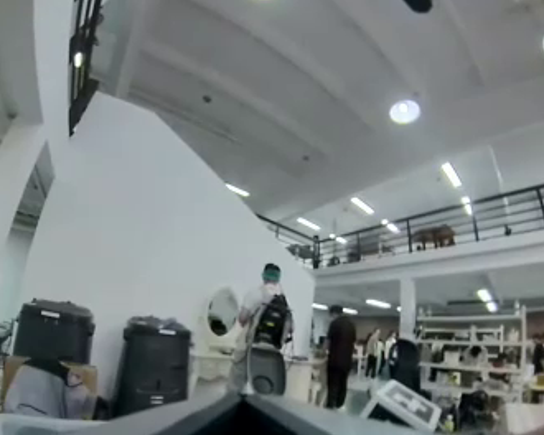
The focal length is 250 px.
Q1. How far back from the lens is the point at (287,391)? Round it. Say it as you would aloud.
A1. two hundred eighty-two centimetres

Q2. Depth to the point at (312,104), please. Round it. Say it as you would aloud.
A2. five hundred ninety-four centimetres

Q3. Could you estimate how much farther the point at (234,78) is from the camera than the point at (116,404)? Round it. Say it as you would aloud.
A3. four hundred two centimetres

